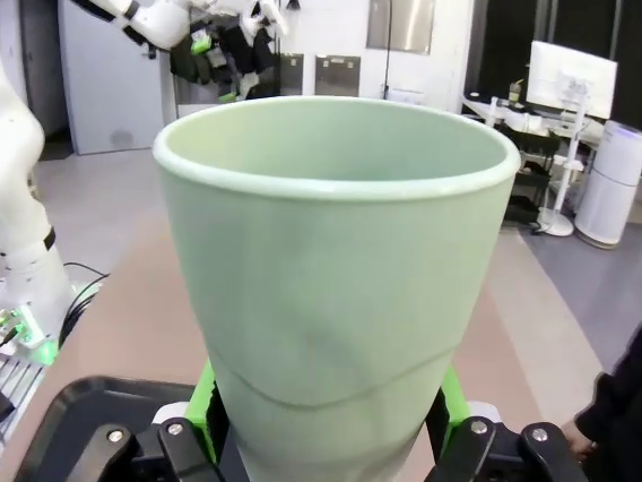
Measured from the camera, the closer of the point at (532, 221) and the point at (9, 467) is the point at (9, 467).
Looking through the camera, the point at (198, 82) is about 3.51 m away.
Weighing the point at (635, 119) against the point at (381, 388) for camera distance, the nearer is the point at (381, 388).
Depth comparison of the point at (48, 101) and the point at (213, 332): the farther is the point at (48, 101).
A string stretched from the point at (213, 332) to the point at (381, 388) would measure 0.04 m.
